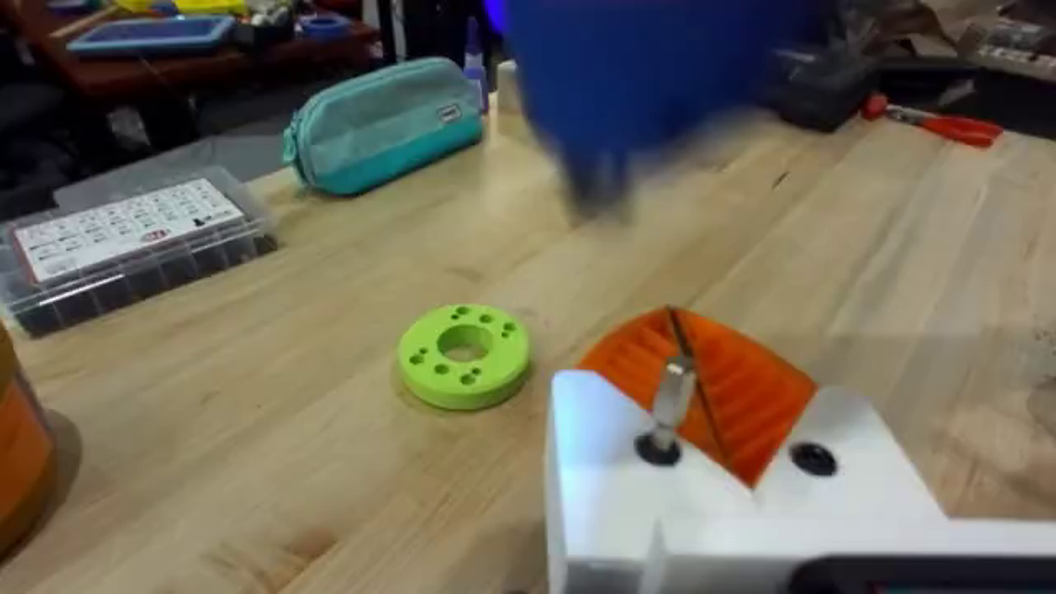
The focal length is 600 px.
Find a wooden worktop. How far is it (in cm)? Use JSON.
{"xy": [299, 462], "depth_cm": 35.0}
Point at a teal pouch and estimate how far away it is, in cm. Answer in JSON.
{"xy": [377, 119], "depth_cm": 62.0}
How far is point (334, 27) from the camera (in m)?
1.496
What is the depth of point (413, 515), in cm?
32.5
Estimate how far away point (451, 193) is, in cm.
62.0
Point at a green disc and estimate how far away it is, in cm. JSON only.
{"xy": [464, 353], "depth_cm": 42.1}
